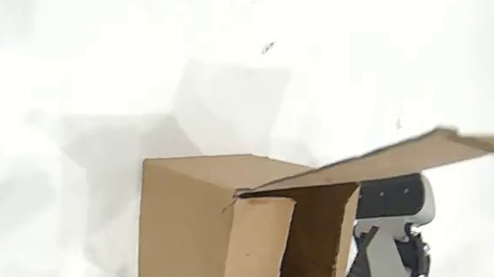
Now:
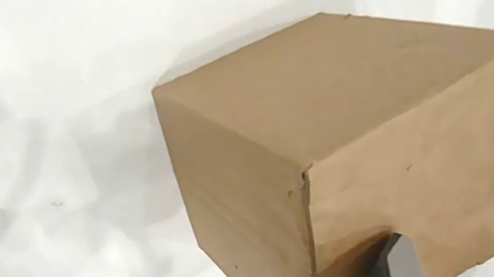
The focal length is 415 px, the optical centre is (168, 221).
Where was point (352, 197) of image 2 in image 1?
[277, 247]
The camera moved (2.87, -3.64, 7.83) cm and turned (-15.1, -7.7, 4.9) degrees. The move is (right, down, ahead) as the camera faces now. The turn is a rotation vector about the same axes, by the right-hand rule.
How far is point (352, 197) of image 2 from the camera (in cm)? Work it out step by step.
Same point in image 1: (277, 247)
Lens distortion: small
Without the rotation = (277, 247) rotated by (15.1, 7.7, -4.9) degrees = (340, 122)
Parallax in y = 122 - 197 = -75 px
Pixels from centre = 122 - 221 = -99 px
Depth = (focal length * move down - pixels from centre * move ahead) / parallax = (415 * (-3.64) - (-99) * 7.83) / (-75) = (-1510.6 - (-775.17)) / (-75) = -735.43 / (-75) = 9.8 cm
